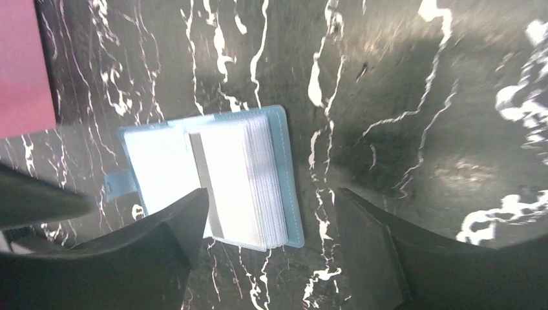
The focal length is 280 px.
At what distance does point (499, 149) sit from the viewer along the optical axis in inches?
5.67

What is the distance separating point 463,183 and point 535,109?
48 mm

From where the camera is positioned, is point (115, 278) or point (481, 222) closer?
point (115, 278)

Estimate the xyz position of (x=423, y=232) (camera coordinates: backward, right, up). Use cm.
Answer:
(-8.1, 4.3, -2.2)

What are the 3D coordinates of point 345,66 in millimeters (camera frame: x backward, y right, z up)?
(-164, 42, 54)

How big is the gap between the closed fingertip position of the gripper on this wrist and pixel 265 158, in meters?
0.05

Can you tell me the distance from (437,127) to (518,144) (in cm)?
3.8

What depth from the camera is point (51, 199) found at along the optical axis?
17.0cm

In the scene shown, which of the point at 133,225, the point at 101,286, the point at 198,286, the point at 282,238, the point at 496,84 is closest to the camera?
the point at 101,286

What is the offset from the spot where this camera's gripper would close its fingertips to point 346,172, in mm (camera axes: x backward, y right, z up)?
(-33, 49, 9)

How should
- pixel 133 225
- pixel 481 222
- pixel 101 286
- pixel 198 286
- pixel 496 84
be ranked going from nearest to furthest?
pixel 101 286
pixel 133 225
pixel 496 84
pixel 481 222
pixel 198 286

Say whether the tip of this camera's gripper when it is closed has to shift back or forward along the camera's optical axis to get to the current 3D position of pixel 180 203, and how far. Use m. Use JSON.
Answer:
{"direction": "back", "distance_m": 0.032}

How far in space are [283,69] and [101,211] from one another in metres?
0.27

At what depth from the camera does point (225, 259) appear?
10.04 inches

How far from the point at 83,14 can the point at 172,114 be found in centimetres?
12.0

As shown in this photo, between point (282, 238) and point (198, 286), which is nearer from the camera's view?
point (282, 238)

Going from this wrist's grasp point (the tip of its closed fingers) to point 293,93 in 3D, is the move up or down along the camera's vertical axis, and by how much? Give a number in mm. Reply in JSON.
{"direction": "up", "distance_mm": 61}

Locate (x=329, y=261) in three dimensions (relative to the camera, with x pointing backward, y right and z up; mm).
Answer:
(-208, 41, -77)

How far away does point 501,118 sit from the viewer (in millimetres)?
140

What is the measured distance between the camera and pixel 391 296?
79mm

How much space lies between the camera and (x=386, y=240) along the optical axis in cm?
8.2

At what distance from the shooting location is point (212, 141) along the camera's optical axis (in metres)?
0.20

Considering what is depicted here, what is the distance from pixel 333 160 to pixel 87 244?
14.2 centimetres

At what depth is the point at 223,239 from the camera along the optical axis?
0.22 m

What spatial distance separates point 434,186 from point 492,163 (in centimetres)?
3.1

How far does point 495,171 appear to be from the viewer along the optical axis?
14.8 cm

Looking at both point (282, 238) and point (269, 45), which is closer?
point (269, 45)
